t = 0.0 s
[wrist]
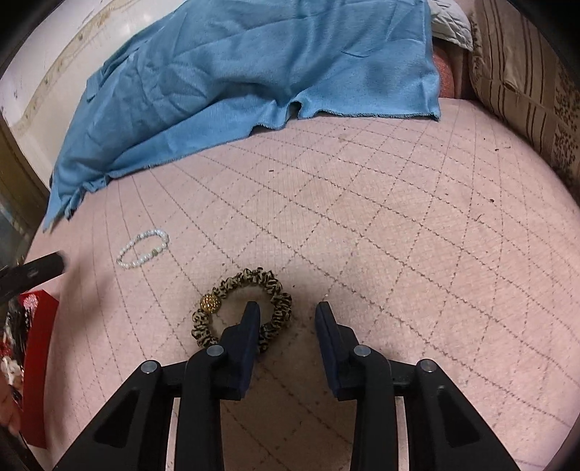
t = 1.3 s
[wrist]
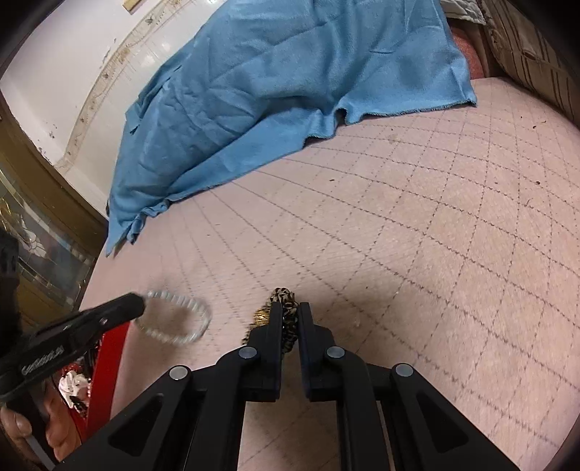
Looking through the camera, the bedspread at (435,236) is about 13.1 cm away.
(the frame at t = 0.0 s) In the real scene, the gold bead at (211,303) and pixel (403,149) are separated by 22.4 cm, point to point.
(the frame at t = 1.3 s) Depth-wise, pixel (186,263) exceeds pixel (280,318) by 16.5 cm.
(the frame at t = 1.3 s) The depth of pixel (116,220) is 55.4 cm.
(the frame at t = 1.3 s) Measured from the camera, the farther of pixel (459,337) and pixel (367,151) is pixel (367,151).
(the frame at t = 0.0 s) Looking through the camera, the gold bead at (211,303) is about 13.4 cm away.
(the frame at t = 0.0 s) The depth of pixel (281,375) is 10.2 cm.
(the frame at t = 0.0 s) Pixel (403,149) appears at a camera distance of 19.7 cm.
